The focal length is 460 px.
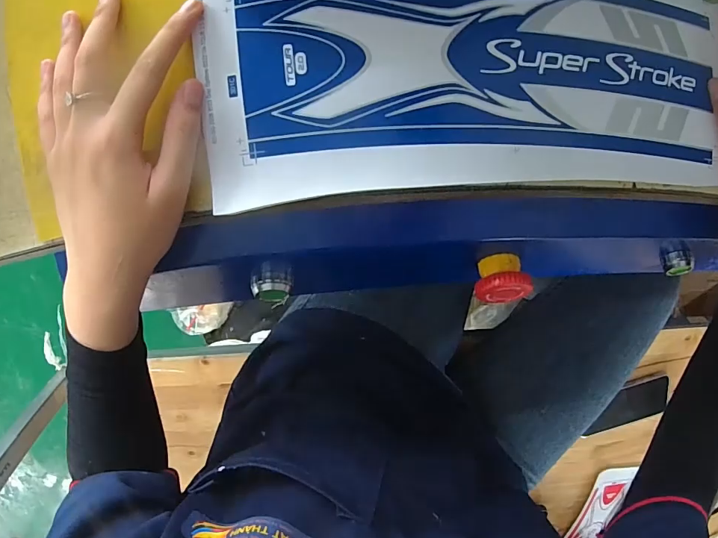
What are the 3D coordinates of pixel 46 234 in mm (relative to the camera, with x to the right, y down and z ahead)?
(-192, -29, 238)

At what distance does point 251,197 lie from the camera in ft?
0.75

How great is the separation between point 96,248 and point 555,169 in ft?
0.79

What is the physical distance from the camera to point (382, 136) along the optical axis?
22.2 centimetres

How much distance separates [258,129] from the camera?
0.726ft

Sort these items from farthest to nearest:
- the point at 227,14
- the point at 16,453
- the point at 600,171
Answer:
the point at 16,453
the point at 600,171
the point at 227,14

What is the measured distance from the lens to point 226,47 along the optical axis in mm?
206

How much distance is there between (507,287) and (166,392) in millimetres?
502

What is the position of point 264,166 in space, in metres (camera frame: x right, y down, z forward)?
(-0.047, -0.053, 0.227)

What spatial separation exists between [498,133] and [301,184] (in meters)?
0.10

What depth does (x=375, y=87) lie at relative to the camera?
0.701 ft

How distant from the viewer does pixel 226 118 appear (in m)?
0.22

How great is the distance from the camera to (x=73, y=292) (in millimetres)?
220

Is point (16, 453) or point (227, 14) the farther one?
point (16, 453)

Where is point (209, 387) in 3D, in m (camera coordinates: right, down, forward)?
(-0.207, 0.159, 0.593)

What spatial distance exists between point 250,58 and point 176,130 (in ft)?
0.17

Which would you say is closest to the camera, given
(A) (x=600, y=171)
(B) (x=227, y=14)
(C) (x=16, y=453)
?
(B) (x=227, y=14)

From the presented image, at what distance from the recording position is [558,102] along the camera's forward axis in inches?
8.42

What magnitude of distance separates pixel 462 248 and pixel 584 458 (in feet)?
1.82

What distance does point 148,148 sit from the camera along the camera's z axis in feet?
0.68

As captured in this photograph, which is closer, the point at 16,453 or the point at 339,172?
the point at 339,172

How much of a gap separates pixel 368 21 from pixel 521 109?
8.7 centimetres
